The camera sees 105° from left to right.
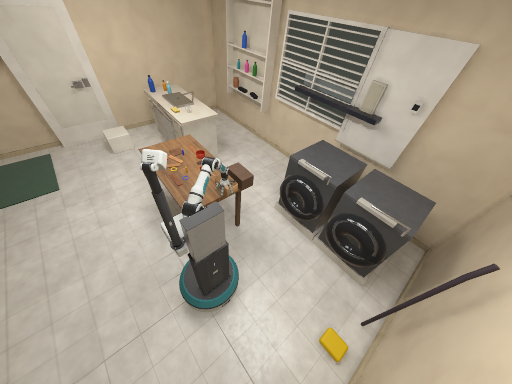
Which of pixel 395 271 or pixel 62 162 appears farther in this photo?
pixel 62 162

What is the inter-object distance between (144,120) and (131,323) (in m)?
4.031

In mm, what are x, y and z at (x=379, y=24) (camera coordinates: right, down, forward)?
(1342, -1820, 2144)

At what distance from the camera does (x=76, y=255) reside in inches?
90.85

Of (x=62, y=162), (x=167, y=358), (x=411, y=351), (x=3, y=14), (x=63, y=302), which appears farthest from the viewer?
(x=62, y=162)

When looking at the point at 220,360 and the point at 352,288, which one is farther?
the point at 352,288

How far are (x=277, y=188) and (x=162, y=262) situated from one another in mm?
2020

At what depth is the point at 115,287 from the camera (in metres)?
2.107

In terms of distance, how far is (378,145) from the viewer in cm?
258.9

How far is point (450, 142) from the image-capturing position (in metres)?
2.105

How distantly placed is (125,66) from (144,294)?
3.958m

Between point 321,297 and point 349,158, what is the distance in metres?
1.657

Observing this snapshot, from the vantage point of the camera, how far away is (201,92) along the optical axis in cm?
489.0

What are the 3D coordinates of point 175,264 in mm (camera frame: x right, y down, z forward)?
(-951, 857, 2332)

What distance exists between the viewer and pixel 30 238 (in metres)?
2.404

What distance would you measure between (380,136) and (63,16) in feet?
15.351

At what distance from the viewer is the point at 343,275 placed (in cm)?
241.1

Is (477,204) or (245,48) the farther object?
(245,48)

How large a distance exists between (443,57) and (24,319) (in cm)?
462.4

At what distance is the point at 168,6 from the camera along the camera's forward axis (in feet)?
11.676

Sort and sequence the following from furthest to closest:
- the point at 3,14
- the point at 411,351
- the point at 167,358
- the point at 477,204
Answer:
the point at 3,14, the point at 477,204, the point at 167,358, the point at 411,351

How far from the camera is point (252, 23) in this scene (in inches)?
129.65

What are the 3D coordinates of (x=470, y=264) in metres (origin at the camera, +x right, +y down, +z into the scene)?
(1.739, 0.588, 1.600)
